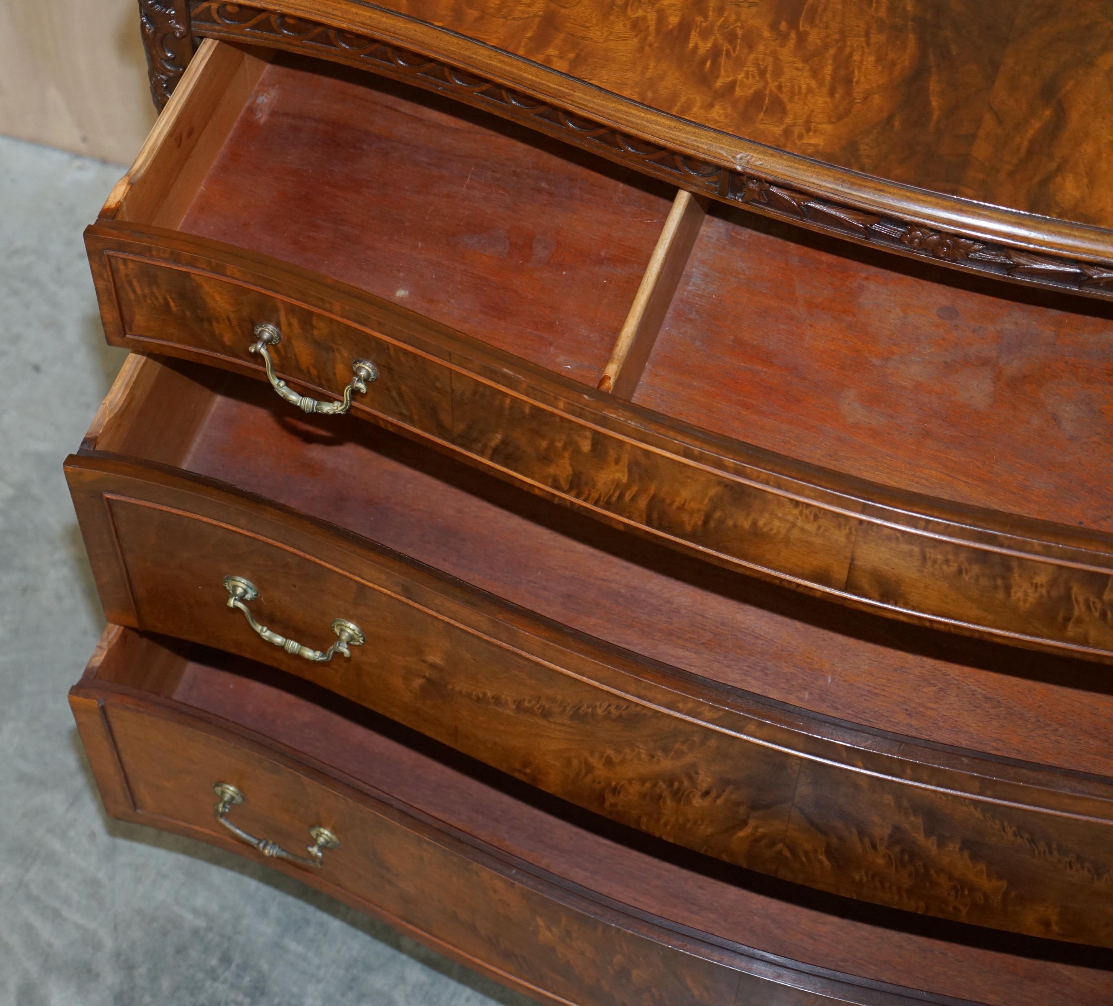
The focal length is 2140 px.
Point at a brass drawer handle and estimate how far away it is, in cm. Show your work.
Pixel: (288, 645)
Edges: (224, 588), (351, 655)
Size in pixels = sqrt((351 - 224)^2 + (655 - 588)^2) = 144 px
Real size: about 11.0 cm
Distance = focal length * real size / size in pixels = 2140 * 11.0 / 144 = 163.5 cm
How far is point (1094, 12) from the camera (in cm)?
152.0
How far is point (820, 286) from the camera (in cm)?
161.5
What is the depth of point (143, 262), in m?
1.56
